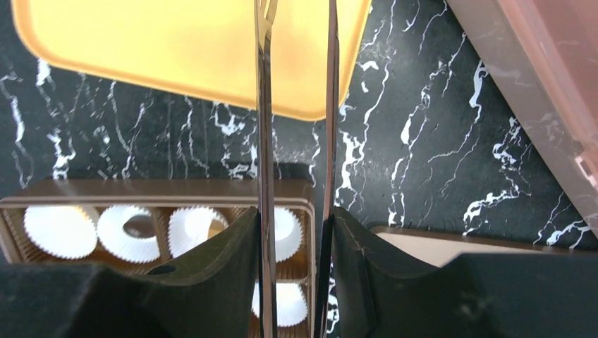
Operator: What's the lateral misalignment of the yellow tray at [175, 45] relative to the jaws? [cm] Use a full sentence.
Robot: Relative to the jaws, the side-to-side position of the yellow tray at [175, 45] is 11.3 centimeters to the left.
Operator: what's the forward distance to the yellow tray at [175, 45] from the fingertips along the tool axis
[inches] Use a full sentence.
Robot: The along-axis distance from the fingertips to the yellow tray at [175, 45] works out to 7.7 inches.
